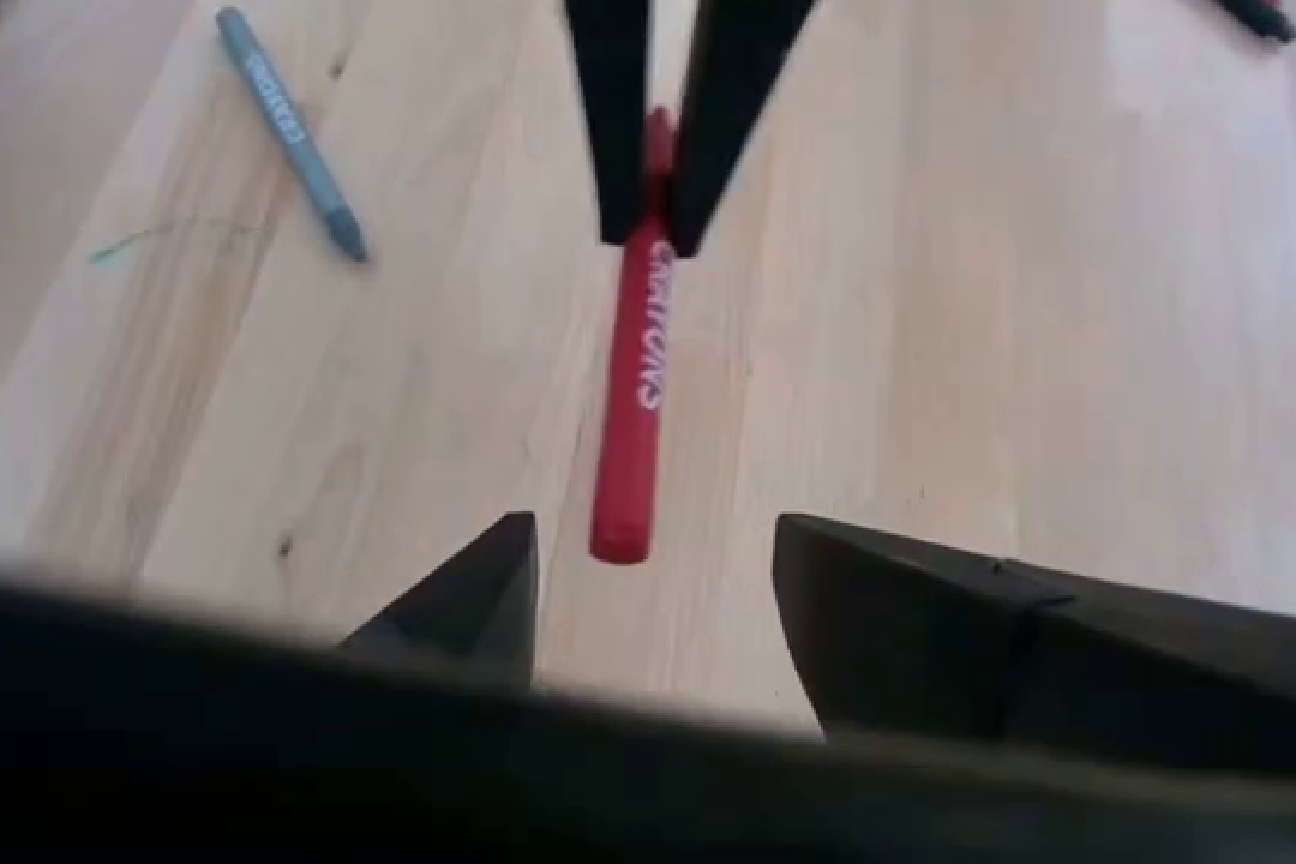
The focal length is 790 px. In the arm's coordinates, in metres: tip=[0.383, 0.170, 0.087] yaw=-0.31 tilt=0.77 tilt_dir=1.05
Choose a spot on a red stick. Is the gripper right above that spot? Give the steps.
Red stick: at (637, 373)
Spot straight below the gripper: (548, 649)
Gap right in the image ≈ -0.005 m (measured parallel to the ground, though from here the point appears right of the landing spot)
Gap up in the image ≈ 0.025 m
Image right, in the arm's axes = (cos(yaw), sin(yaw)) = (cos(-0.31), sin(-0.31)) = (0.952, -0.305)
Image up, in the arm's axes = (-sin(yaw), cos(yaw)) = (0.305, 0.952)
Move = gap right × image right + gap up × image up = -0.005 × (0.952, -0.305) + 0.025 × (0.305, 0.952) = (0.003, 0.025) m
Goal = tip + move = (0.383, 0.170) + (0.003, 0.025) = (0.386, 0.195) m
Distance to move = √(0.003² + 0.025²) = 0.025 m
Lined up (within 0.02 m)? 0.025 ≥ 0.02, so no
